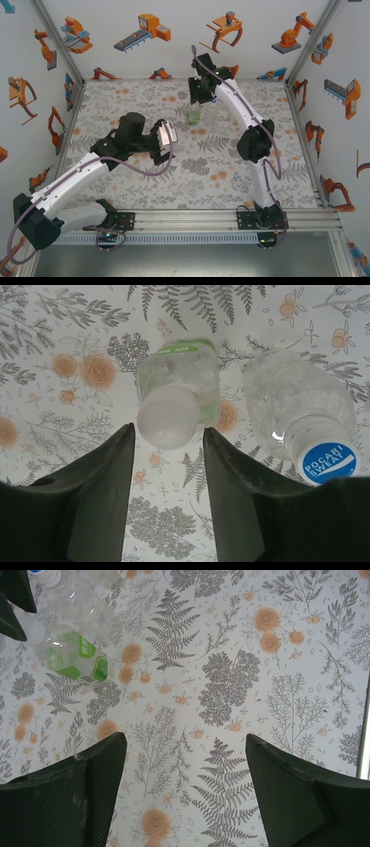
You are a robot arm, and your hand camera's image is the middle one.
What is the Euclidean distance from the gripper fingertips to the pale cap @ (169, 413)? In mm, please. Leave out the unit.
11

